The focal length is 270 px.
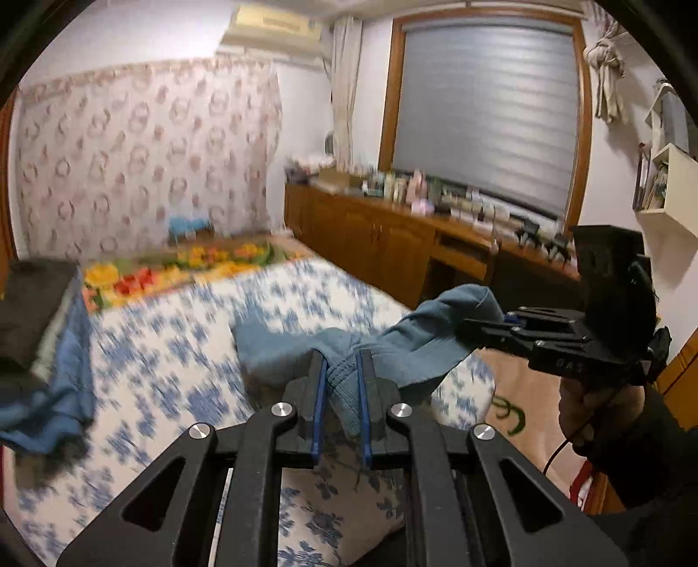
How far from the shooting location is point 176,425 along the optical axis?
0.773ft

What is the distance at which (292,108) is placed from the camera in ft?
6.64

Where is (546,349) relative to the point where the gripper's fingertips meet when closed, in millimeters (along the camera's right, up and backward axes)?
(137, -2, -9)

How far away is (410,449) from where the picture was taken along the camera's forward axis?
60 mm

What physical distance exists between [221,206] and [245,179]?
0.31 meters

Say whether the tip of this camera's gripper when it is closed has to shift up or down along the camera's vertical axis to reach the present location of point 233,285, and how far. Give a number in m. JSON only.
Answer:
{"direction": "up", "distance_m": 0.052}

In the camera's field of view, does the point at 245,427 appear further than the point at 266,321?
No

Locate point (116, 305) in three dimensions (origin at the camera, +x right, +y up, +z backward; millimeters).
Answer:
(-890, -49, -788)

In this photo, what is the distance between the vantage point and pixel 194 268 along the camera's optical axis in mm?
1149

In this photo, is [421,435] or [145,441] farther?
[145,441]

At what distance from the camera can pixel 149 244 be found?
68.89 inches

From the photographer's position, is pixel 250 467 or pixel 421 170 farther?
pixel 421 170

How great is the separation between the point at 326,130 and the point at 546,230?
2.15 meters

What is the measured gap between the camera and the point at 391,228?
165.6 centimetres

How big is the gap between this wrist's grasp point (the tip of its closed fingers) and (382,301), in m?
0.41

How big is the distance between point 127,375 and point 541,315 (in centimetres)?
48.0

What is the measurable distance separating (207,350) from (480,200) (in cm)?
183.7

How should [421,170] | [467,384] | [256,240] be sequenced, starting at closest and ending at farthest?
[467,384]
[256,240]
[421,170]

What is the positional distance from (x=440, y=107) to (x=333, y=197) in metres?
1.10

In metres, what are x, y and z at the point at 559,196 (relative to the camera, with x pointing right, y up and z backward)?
(1.332, 0.597, -1.171)

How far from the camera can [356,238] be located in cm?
189.5

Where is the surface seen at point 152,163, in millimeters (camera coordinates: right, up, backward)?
(-1446, 995, -1510)

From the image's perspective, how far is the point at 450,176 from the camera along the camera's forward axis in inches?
67.74

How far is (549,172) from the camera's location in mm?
1173

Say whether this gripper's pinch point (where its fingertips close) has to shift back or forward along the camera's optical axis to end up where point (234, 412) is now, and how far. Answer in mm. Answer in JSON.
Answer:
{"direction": "forward", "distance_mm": 143}

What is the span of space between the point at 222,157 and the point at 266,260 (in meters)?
1.25

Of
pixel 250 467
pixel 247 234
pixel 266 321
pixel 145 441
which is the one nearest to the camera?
pixel 250 467
